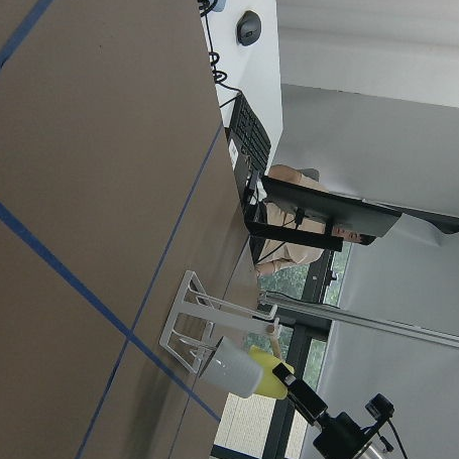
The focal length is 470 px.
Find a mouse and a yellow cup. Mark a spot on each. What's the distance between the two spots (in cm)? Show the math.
Mouse: pixel (249, 26), depth ≈ 110.7 cm
Yellow cup: pixel (271, 388), depth ≈ 79.5 cm
Difference in the image plane ≈ 74.7 cm
Depth difference = 110.7 − 79.5 = 31.2 cm
Total distance = √(difference in the image plane² + depth difference²) = √(74.7² + 31.2²) = 81.0 cm
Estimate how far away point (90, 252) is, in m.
0.50
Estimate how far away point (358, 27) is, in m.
2.50
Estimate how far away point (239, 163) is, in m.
1.12
